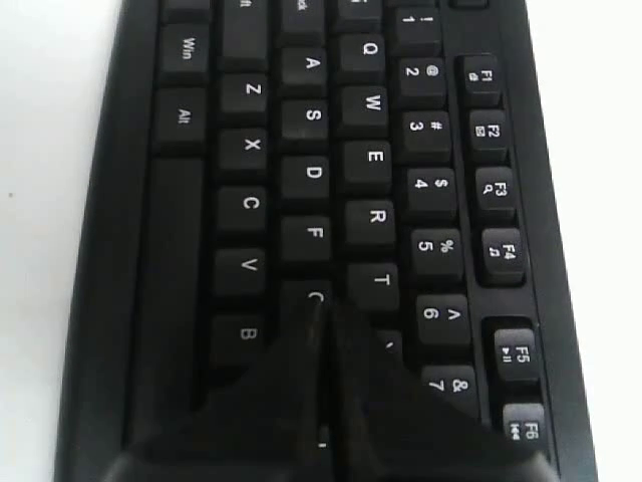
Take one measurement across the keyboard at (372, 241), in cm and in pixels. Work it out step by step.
Physical size: about 14.4 cm
Endpoints: (82, 241), (560, 241)
Apparent size = 560 - 82 = 478 px
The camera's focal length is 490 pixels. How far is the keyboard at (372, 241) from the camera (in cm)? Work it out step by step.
Depth = focal length * physical size / apparent size = 490 * 14.4 / 478 = 14.8 cm
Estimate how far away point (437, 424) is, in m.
0.064
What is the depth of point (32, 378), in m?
0.152
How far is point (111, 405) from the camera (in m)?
0.136
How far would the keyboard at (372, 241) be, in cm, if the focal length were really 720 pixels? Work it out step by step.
Depth = focal length * physical size / apparent size = 720 * 14.4 / 478 = 21.7 cm
